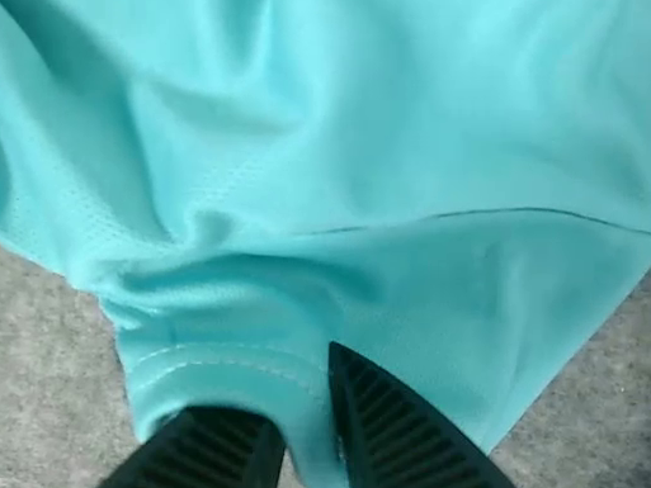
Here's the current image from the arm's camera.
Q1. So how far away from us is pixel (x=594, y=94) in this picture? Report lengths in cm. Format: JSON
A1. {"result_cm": 12.2}

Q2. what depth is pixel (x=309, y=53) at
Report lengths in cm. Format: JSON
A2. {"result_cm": 12.1}

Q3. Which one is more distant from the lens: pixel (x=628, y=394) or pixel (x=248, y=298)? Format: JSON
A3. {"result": "pixel (x=628, y=394)"}

